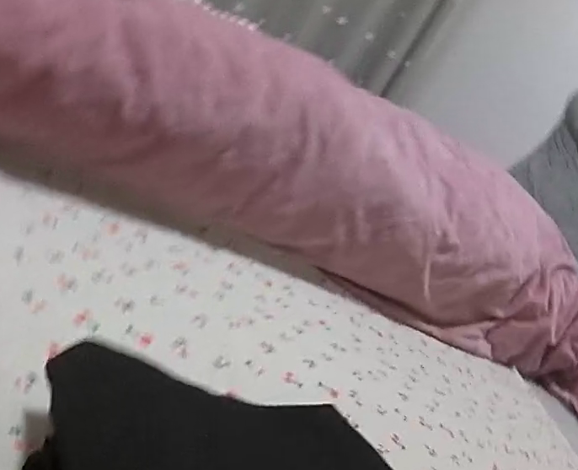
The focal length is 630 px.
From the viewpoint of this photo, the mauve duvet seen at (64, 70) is 437 mm away.
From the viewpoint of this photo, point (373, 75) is 2456 mm away.
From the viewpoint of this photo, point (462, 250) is 748 mm away.
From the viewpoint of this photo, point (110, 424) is 201 mm away.
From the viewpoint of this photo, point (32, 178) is 461 mm away.
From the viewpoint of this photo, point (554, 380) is 938 mm away.
